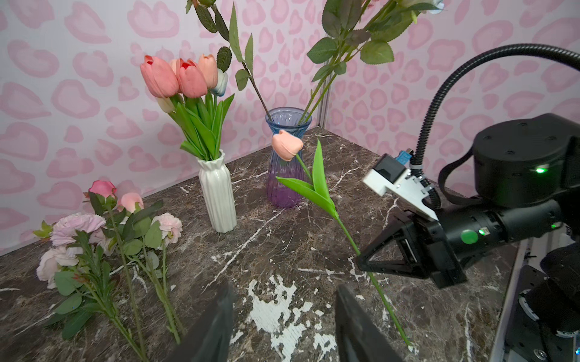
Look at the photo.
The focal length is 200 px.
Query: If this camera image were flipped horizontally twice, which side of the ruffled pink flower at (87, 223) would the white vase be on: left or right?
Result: right
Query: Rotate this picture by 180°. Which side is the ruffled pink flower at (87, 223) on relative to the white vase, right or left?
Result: right
